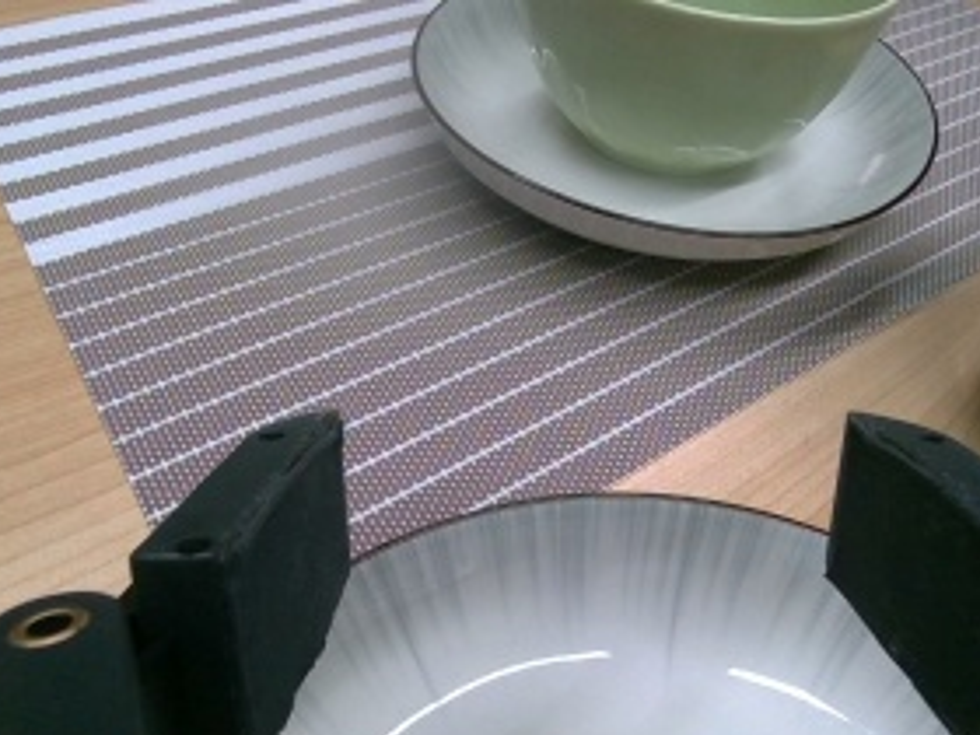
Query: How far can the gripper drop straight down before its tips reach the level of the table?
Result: 2.6 inches.
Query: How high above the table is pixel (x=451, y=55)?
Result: 0.9 inches.
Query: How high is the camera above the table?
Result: 6.3 inches.
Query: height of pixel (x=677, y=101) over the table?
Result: 1.8 inches.
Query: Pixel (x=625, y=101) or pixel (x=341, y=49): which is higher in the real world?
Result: Pixel (x=625, y=101).
